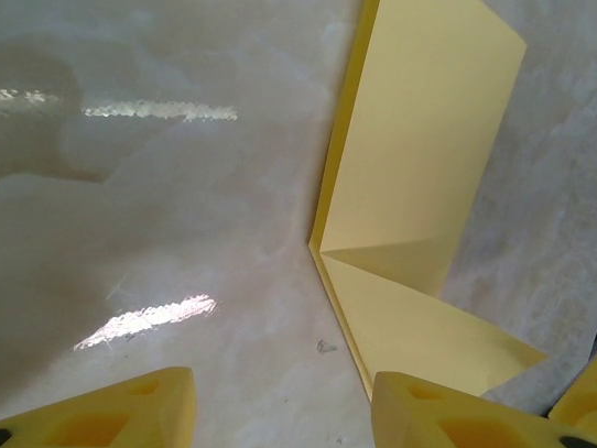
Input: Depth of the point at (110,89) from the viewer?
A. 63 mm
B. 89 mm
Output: B. 89 mm
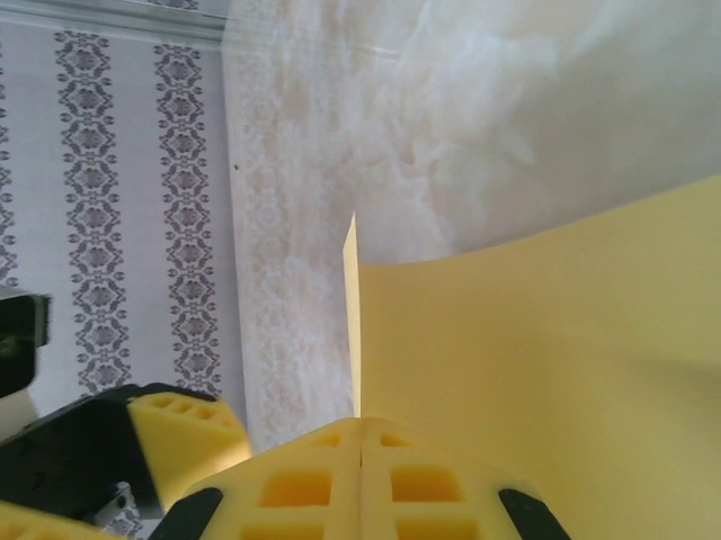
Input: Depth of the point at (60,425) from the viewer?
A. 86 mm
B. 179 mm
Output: B. 179 mm
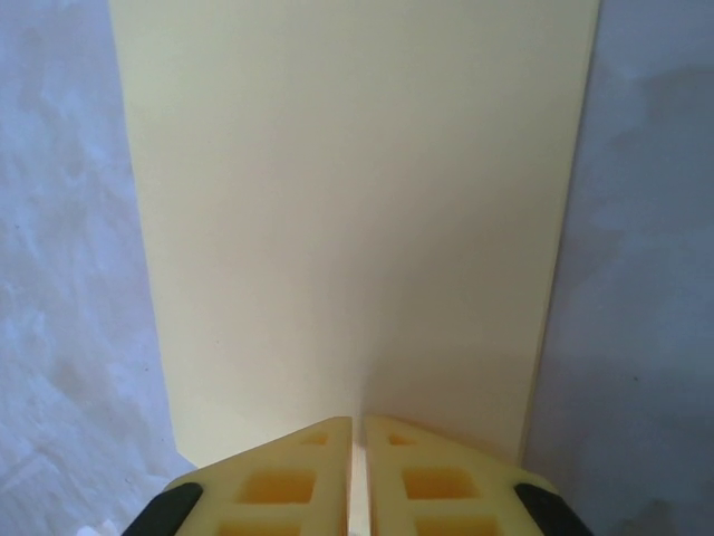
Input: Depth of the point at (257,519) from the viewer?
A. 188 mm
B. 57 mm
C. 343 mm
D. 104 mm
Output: B. 57 mm
